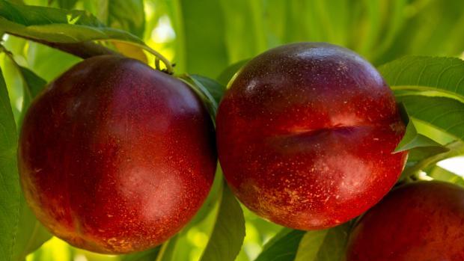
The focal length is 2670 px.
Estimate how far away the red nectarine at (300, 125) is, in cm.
84.2
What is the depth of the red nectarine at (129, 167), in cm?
84.7
